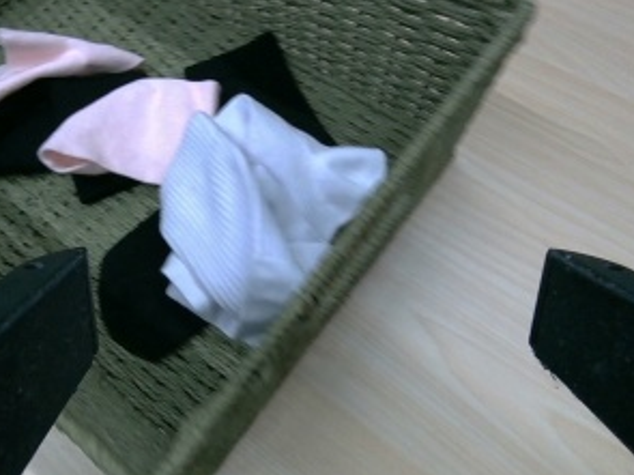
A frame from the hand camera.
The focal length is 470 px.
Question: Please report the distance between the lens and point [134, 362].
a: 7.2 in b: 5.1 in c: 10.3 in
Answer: c

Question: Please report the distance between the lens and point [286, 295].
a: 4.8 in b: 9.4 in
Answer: b

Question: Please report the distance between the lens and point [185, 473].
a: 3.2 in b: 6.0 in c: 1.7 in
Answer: b

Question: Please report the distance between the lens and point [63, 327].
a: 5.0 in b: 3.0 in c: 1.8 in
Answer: b

